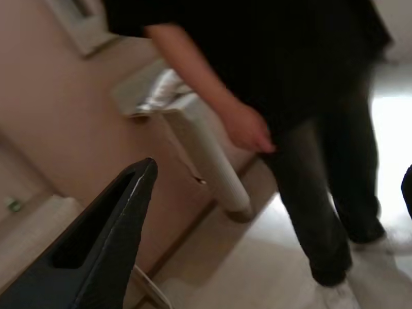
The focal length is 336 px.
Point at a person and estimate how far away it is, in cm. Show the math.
Pixel: (302, 101)
Opposite edges: (246, 150), (391, 38)
Span in the image = √((391 - 246)² + (150 - 38)²) = 183 px
Actual span ≈ 46.3 cm
Distance = focal length · actual span / span in the image = 336 · 46.3 / 183 = 85.0 cm
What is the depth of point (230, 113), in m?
0.753
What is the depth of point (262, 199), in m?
1.966
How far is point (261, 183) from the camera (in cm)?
210.0
